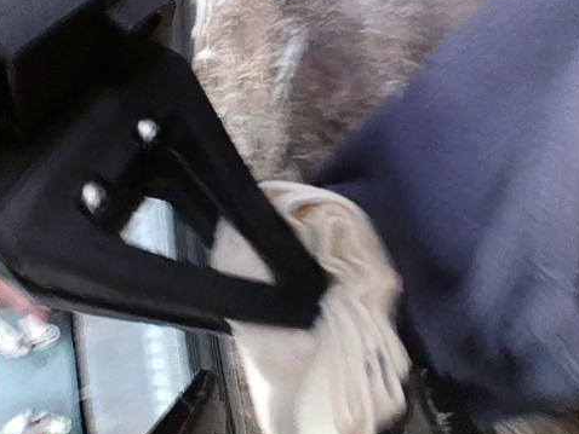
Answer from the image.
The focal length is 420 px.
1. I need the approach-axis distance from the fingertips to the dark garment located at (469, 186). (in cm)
1.9 cm
